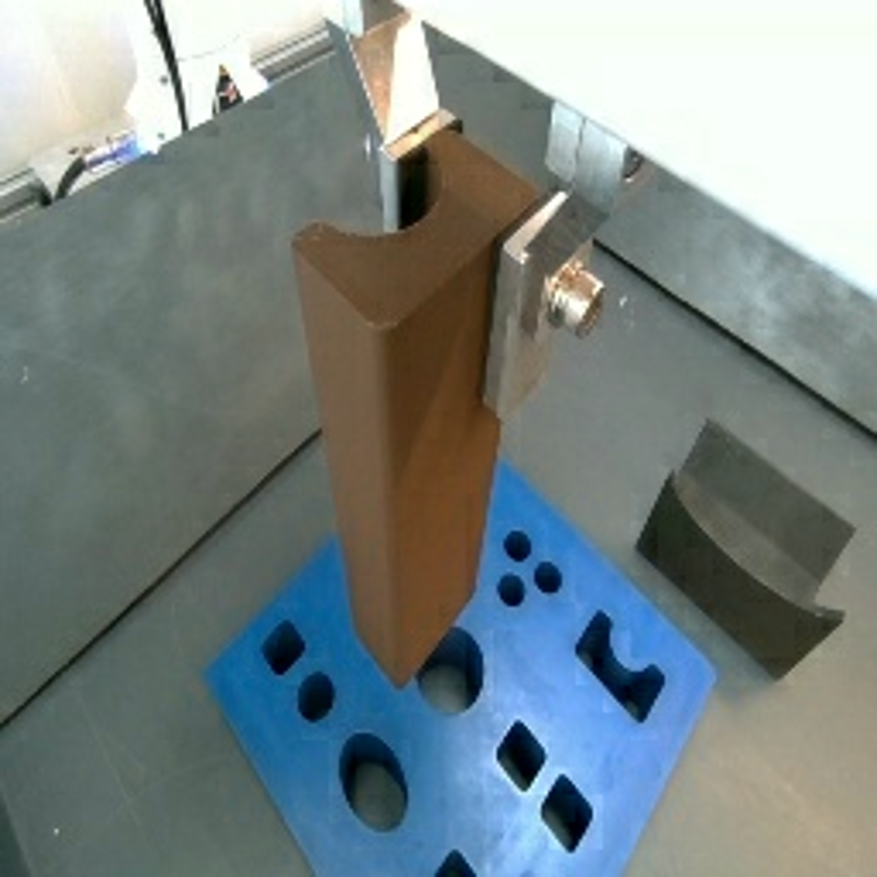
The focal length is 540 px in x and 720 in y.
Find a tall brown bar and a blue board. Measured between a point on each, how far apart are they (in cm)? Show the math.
Tall brown bar: pixel (405, 429), depth ≈ 12.9 cm
Blue board: pixel (327, 652), depth ≈ 33.5 cm
Gap in the image plane ≈ 11.6 cm
Depth gap = 33.5 - 12.9 = 20.6 cm
Total distance = sqrt(gap in the image plane^2 + depth gap^2) = sqrt(11.6^2 + 20.6^2) = 23.6 cm
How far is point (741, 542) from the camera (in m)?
0.430
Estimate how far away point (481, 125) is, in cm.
54.5
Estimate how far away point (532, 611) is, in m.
0.351
